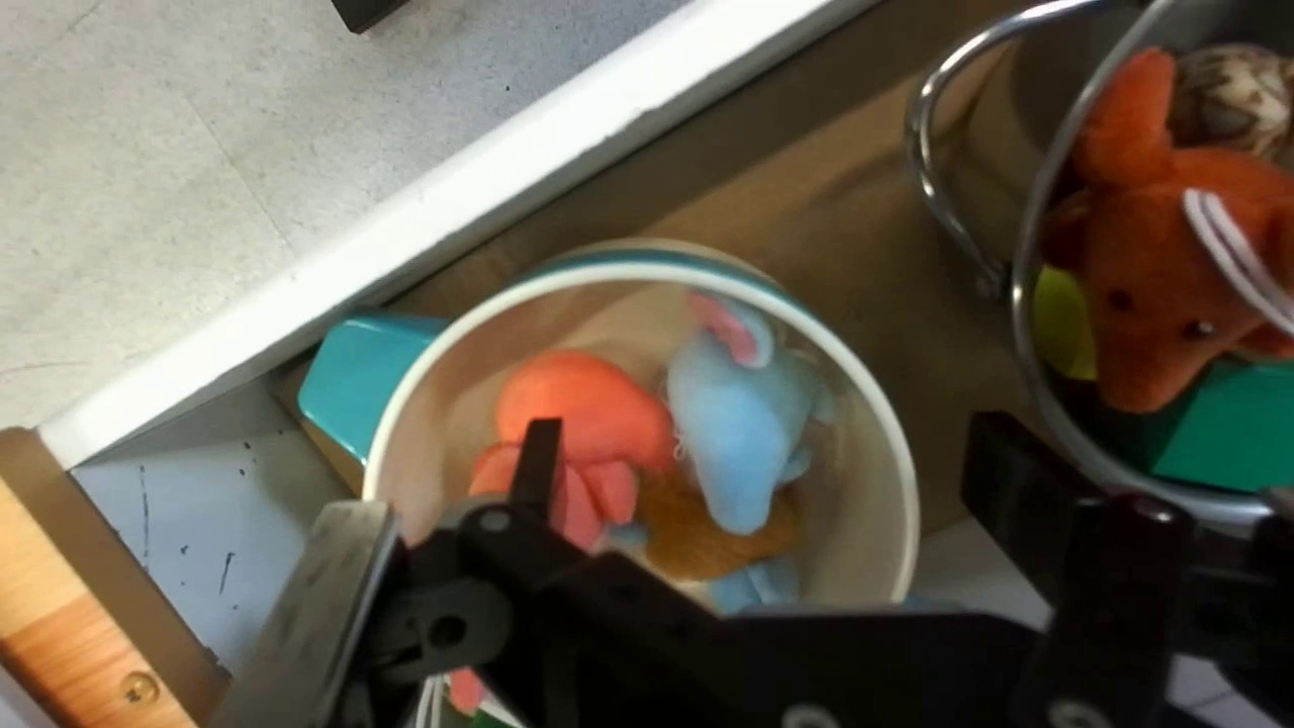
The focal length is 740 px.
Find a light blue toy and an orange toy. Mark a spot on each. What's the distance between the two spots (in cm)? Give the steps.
Light blue toy: at (748, 392), depth ≈ 17.1 cm
Orange toy: at (1170, 314), depth ≈ 13.4 cm
Offset in the image plane ≈ 7.3 cm
Depth offset = 17.1 − 13.4 = 3.7 cm
Straight-line distance = √(offset in the image plane² + depth offset²) = √(7.3² + 3.7²) = 8.2 cm
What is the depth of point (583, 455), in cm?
17.4
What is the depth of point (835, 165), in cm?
20.0
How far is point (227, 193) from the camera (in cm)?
71.4
